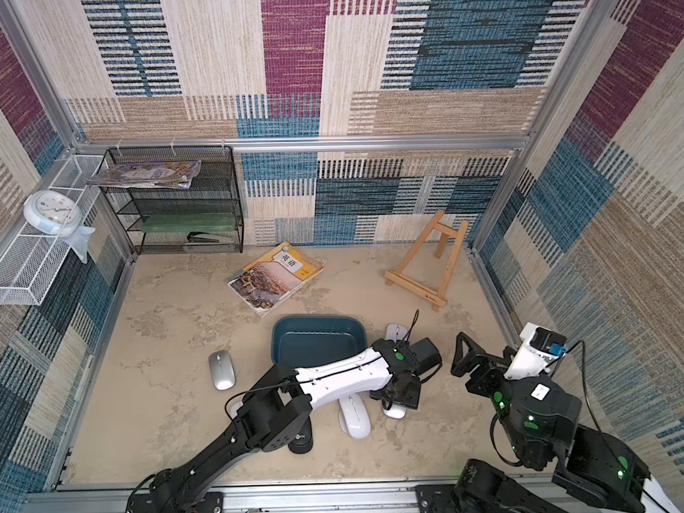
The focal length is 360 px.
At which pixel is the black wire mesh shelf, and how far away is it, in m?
(204, 216), 1.138 m
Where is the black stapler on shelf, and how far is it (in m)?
(194, 236), 1.115 m
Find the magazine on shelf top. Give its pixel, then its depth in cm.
(176, 173), 88.7 cm
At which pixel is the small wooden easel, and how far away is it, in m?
(407, 283), 1.065 m
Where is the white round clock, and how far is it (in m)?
(57, 213), 0.766 m
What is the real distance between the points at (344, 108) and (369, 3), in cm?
21.5
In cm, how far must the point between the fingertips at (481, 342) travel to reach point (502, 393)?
12.4
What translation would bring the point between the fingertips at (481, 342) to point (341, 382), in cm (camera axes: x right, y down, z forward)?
-25.7, 6.0, -4.5
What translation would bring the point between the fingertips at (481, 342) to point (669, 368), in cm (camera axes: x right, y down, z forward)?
32.5, 4.4, -1.0
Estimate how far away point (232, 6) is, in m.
0.725
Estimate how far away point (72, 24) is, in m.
0.746
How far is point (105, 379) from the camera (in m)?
0.959
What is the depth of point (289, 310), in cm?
107.5
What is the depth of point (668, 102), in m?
0.622
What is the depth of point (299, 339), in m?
1.010
